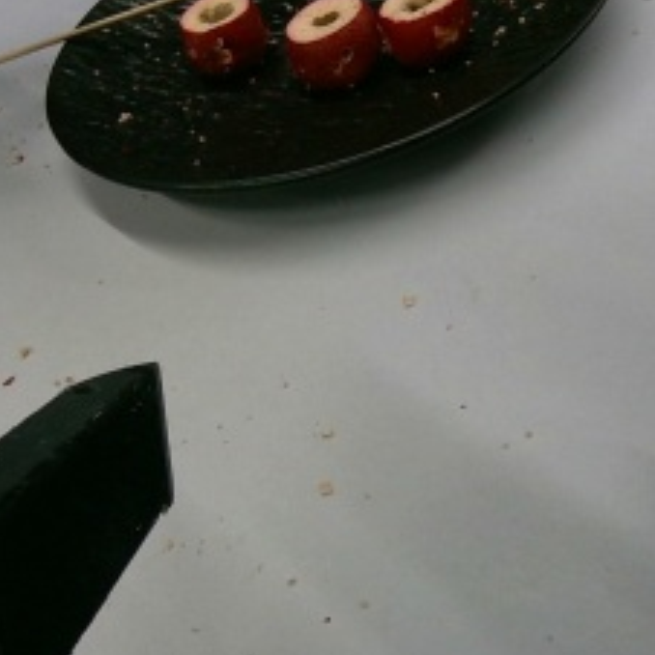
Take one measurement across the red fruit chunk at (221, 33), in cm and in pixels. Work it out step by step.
True size ~ 2.9 cm
Endpoints: (183, 46), (263, 19)
Size in the image = sqrt((263 - 183)**2 + (46 - 19)**2) = 84 px
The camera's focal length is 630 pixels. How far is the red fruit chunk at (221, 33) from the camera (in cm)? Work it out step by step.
Depth = focal length * true size / size in the image = 630 * 2.9 / 84 = 21.8 cm
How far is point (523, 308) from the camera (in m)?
0.15
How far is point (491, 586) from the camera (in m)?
0.12
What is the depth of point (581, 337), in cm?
14.3
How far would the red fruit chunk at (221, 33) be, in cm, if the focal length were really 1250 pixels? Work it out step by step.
Depth = focal length * true size / size in the image = 1250 * 2.9 / 84 = 43.2 cm
